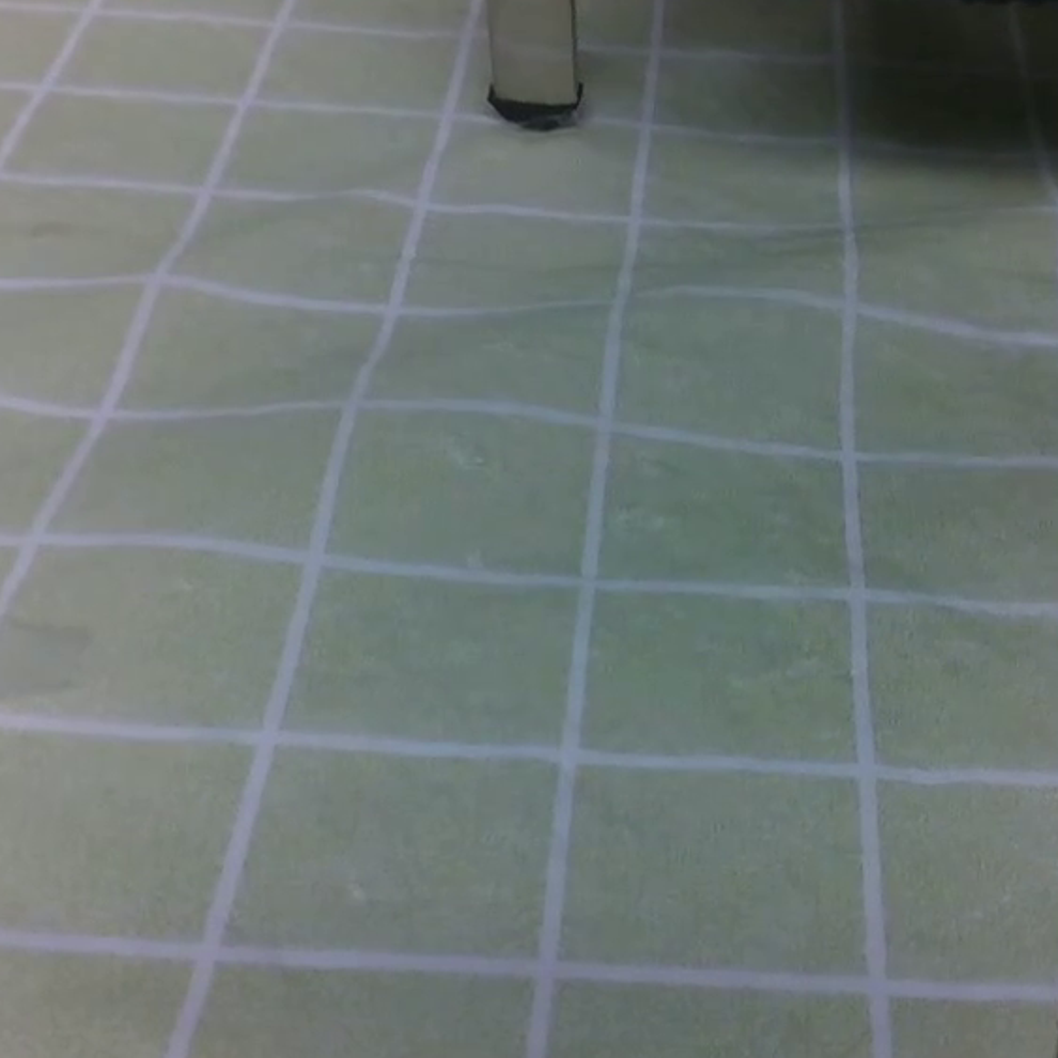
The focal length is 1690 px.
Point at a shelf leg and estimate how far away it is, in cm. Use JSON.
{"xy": [529, 10], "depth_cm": 40.7}
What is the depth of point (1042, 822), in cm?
27.1
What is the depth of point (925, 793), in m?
0.273
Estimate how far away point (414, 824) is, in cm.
26.4
